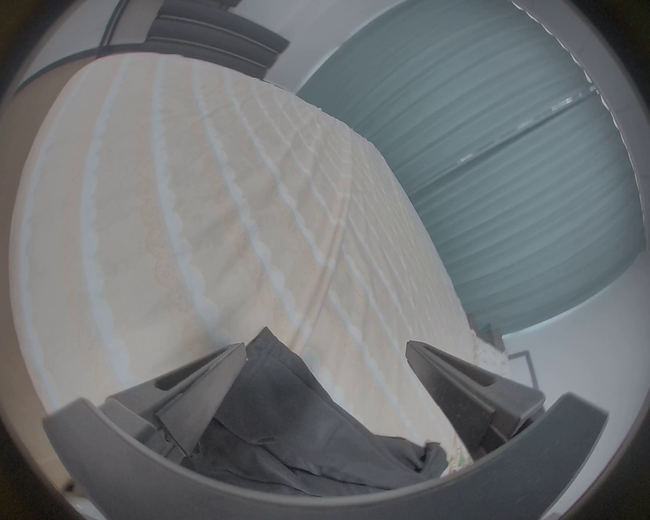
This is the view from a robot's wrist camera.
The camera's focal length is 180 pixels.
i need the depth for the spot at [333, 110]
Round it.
~1.41 meters.
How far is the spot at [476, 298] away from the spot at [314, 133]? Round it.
~1.78 meters.
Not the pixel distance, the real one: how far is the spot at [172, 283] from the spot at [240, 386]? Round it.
~0.09 meters.
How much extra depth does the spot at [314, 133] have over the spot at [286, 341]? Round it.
~0.26 meters.
